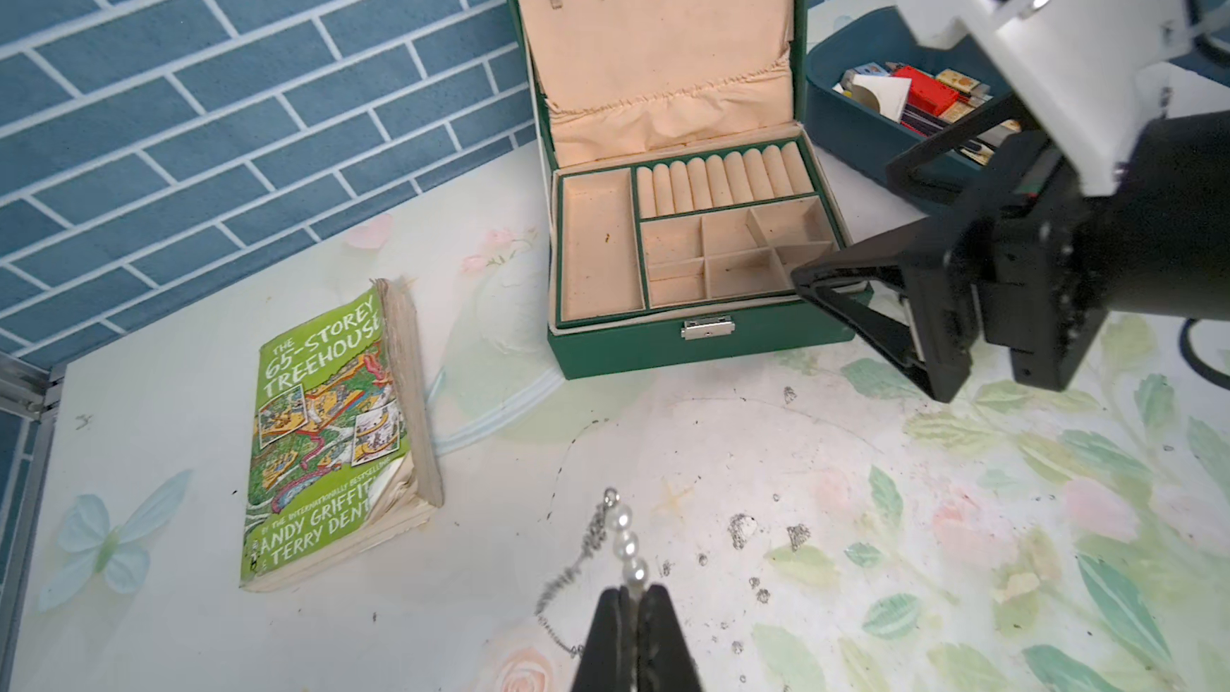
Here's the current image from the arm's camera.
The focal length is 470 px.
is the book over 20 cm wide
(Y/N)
N
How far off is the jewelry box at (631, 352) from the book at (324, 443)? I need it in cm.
I'd say 24 cm.
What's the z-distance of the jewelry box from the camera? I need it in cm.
It's roughly 36 cm from the lens.
